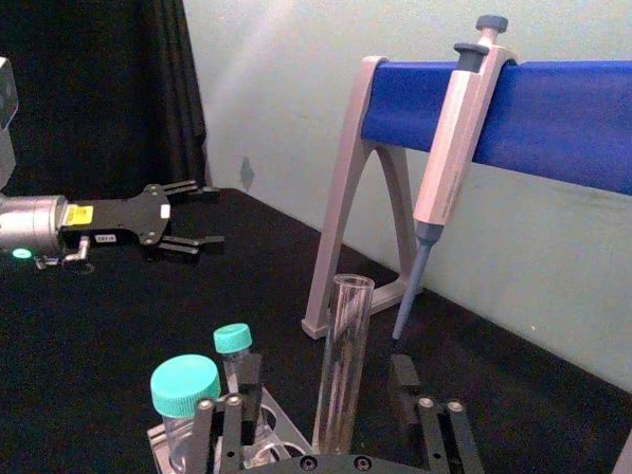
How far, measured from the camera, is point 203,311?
0.488m

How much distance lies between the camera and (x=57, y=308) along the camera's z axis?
1.629 ft

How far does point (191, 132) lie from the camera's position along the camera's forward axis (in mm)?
991

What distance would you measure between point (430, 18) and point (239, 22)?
42.9cm

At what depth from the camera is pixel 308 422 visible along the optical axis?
0.340 m

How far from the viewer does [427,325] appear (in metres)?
0.457

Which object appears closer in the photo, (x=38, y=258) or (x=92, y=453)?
(x=92, y=453)

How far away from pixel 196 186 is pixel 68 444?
26.3 cm

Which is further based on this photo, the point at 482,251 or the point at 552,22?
the point at 482,251

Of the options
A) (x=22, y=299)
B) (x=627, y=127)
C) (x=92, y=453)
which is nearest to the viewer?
(x=627, y=127)

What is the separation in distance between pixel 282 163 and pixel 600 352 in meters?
0.548

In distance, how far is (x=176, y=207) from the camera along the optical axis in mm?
829

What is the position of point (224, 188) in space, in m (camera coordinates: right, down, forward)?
(-0.206, -0.109, 0.941)

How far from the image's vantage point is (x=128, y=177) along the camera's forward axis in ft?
3.222

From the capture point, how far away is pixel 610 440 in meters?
0.318

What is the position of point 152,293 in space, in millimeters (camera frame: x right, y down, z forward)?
(-208, 72, 525)

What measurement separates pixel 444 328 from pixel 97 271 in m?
0.468
